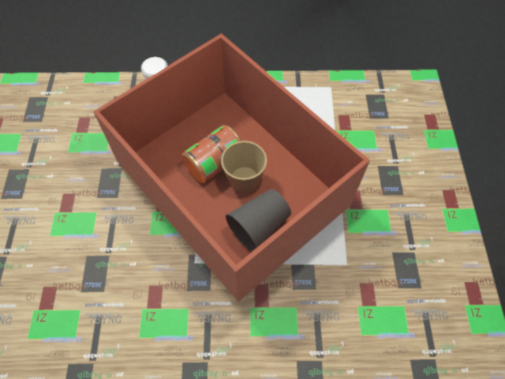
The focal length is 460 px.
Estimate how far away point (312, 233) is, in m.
0.86
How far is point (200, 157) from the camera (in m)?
0.89
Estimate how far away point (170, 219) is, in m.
0.88
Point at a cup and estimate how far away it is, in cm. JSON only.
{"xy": [259, 219], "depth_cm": 81.9}
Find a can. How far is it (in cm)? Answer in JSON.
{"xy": [209, 153], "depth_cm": 89.9}
